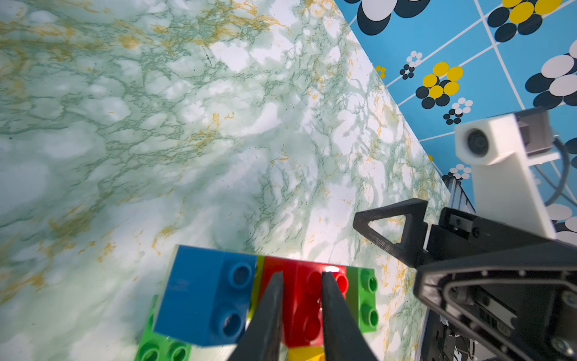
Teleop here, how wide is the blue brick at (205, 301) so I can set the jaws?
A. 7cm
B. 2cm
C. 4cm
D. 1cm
C

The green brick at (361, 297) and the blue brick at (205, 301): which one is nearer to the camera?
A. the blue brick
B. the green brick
A

